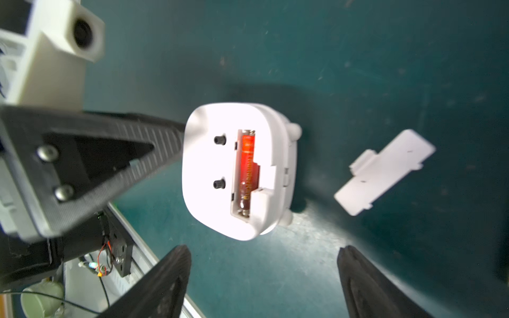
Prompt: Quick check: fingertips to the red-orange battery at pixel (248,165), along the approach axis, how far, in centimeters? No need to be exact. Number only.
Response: 4

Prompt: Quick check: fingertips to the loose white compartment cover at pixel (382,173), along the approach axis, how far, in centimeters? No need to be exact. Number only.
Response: 4

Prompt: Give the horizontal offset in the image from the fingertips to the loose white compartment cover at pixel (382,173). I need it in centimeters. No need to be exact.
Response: right: 7

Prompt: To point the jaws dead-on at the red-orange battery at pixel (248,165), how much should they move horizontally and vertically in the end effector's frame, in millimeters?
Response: left: 12 / up: 29

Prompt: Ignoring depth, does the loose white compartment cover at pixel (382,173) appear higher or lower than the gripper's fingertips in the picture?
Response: higher

